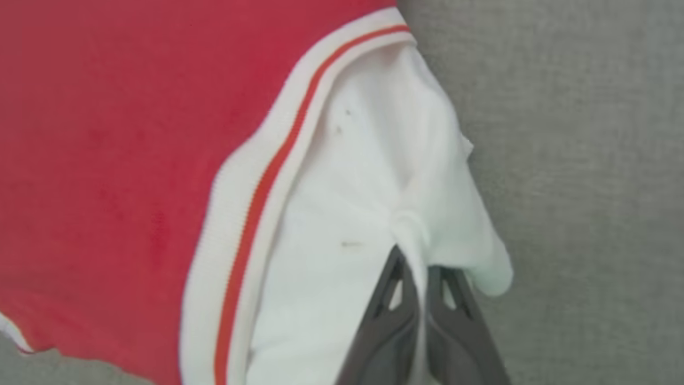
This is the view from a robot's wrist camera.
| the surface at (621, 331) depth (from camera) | 14.6 cm |
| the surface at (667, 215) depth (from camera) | 15.3 cm |
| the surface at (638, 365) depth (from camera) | 14.2 cm |
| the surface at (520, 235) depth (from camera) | 16.3 cm |
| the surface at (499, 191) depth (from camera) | 17.0 cm |
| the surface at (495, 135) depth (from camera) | 17.7 cm |
